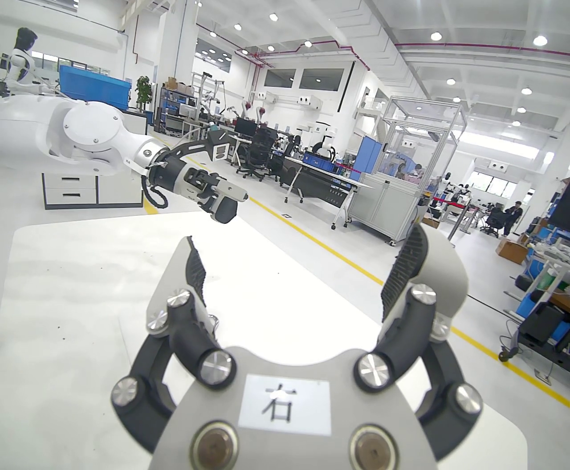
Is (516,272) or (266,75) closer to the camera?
(516,272)

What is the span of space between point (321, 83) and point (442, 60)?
307.4cm

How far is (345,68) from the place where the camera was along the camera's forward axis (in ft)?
18.484

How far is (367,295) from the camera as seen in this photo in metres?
1.904

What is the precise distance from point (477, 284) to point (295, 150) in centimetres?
396.1

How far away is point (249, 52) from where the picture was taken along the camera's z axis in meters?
6.055

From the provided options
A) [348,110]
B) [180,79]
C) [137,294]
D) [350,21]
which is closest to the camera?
[137,294]

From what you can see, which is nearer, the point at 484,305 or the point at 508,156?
the point at 484,305

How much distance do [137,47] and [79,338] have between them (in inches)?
301.36

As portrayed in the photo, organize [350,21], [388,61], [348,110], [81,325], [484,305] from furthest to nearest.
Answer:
[348,110] > [388,61] > [350,21] > [484,305] > [81,325]

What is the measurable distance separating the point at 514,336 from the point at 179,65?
7.083 m

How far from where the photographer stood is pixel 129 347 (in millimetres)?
304

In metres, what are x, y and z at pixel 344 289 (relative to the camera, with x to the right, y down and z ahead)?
(0.501, 0.583, 1.898)

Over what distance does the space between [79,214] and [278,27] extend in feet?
18.377

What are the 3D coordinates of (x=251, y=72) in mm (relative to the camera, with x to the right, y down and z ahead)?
(-1164, -4700, 6367)

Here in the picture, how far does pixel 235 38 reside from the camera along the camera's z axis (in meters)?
5.820

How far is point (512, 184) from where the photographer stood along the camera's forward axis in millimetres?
5226

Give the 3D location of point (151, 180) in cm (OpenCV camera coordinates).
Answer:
(-23.9, -7.7, 35.7)

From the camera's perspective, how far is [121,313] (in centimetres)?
35.1

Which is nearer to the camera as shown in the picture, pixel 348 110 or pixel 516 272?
pixel 516 272

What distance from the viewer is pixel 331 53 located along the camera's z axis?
5591mm

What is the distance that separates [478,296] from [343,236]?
177.3cm

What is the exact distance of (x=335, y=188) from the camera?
343.6cm
